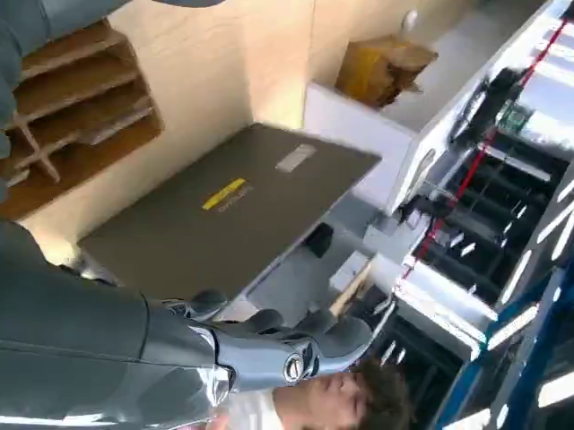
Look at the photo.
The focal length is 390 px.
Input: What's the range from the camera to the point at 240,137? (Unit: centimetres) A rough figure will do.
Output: about 65 cm
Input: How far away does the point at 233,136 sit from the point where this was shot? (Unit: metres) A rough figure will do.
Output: about 0.65 m
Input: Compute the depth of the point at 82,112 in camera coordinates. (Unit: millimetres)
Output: about 308 mm
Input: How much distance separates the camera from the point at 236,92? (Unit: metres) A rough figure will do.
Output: about 0.60 m
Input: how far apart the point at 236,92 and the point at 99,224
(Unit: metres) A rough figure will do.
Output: about 0.28 m
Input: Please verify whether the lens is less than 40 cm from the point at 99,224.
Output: no
